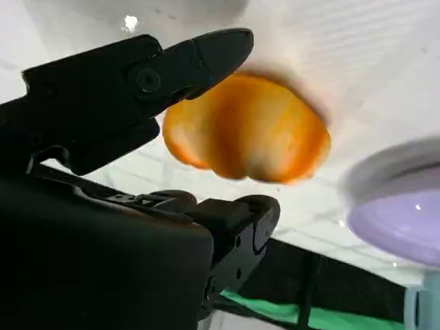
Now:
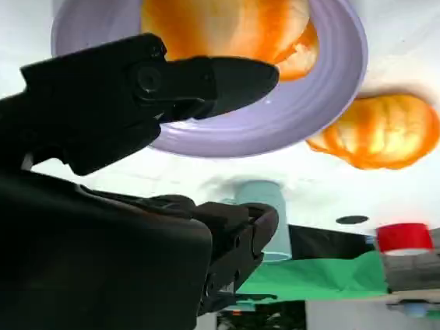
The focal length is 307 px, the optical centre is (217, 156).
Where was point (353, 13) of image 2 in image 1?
out of view
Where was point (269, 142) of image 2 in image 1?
out of view
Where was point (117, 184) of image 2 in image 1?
[299, 240]
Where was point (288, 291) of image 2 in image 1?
out of view
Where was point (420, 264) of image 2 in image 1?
out of view
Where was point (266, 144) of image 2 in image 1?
out of view
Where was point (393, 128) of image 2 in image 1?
out of view
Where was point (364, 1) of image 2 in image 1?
out of view
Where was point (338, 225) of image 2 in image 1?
out of view
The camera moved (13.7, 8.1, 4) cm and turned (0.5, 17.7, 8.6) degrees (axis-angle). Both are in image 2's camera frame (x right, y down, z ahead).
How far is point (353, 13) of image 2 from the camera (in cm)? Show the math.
Same point in image 1: out of view, so can't triangulate
Estimated depth ≈ 15.5 cm
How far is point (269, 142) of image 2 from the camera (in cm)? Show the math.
Same point in image 1: out of view, so can't triangulate
Estimated depth ≈ 27.6 cm
